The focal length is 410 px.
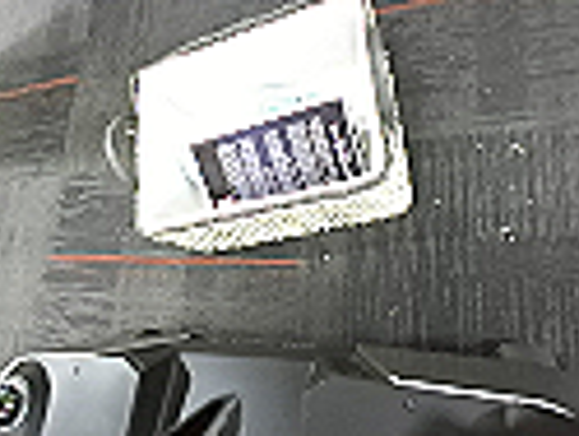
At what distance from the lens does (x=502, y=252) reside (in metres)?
0.549

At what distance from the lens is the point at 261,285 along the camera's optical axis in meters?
0.694

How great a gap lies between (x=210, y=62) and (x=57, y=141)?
0.554m

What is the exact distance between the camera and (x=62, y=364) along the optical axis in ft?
1.593

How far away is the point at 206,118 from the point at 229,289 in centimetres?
32.6

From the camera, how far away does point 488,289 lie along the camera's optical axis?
0.546 m

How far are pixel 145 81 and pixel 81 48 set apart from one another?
0.501m

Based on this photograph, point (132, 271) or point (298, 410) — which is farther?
point (132, 271)

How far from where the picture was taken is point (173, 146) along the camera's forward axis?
708mm

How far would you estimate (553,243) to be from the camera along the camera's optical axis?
525 mm

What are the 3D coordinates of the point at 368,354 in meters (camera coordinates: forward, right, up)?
(0.405, 0.080, -0.138)

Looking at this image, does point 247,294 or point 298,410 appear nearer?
point 298,410

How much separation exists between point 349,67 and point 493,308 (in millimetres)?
435

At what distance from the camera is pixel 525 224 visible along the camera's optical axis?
543 mm

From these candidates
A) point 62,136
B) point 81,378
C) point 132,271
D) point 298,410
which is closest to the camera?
point 298,410

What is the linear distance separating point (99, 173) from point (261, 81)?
0.450 m

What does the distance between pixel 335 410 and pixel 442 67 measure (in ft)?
1.786

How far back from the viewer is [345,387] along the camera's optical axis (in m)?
0.343

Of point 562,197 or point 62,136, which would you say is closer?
point 562,197

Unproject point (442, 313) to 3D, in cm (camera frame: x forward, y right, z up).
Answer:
(56.6, 21.8, -13.5)

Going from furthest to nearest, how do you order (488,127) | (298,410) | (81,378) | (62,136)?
(62,136)
(488,127)
(81,378)
(298,410)

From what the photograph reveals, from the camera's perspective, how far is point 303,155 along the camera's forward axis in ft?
1.909

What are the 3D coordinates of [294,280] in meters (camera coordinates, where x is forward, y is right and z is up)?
(0.670, 0.008, -0.104)
